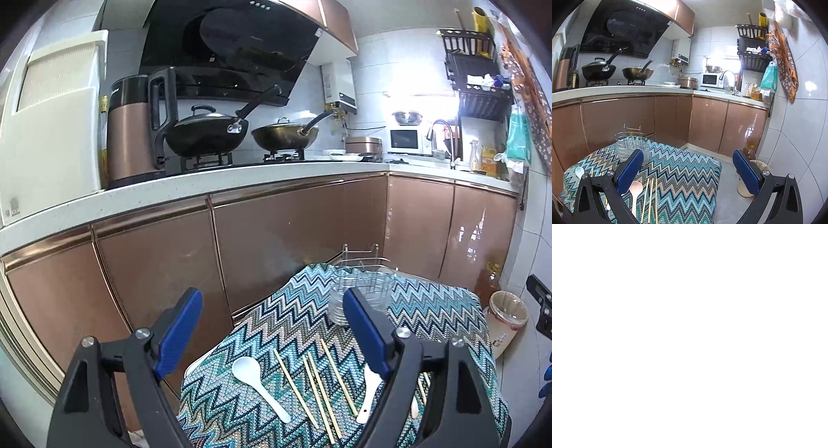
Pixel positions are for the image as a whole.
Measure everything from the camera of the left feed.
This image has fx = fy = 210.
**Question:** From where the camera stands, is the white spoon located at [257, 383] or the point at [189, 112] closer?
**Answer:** the white spoon located at [257, 383]

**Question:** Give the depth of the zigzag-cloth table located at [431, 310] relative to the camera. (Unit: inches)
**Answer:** approximately 15.9 in

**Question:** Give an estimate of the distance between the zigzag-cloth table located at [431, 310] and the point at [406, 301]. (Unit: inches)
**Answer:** approximately 3.2 in

